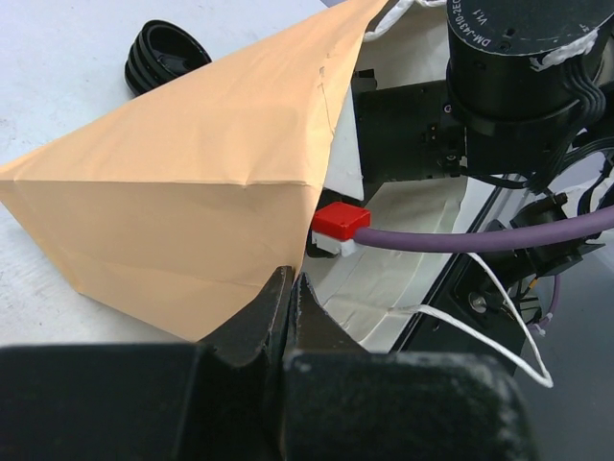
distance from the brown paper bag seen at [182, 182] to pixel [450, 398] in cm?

14.2cm

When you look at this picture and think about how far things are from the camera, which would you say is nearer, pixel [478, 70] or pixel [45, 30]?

pixel [478, 70]

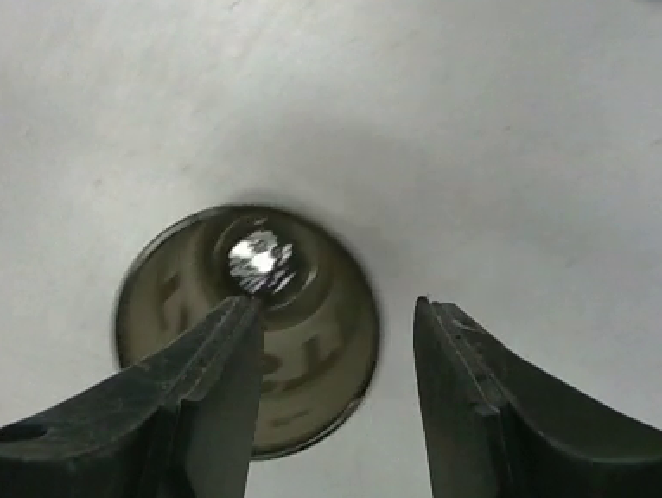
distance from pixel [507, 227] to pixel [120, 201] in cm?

17.8cm

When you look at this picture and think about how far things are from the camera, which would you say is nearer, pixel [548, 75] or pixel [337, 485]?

pixel [548, 75]

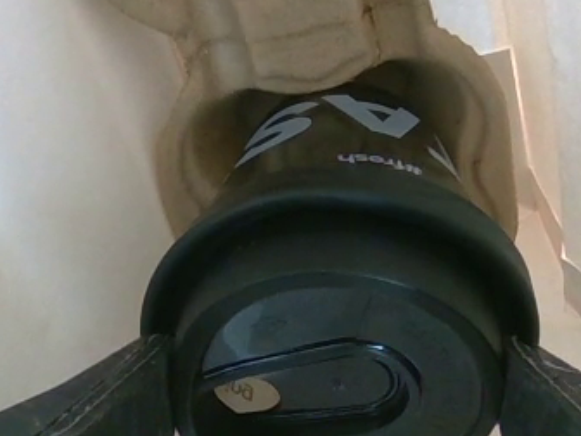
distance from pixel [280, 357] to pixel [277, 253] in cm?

2.0cm

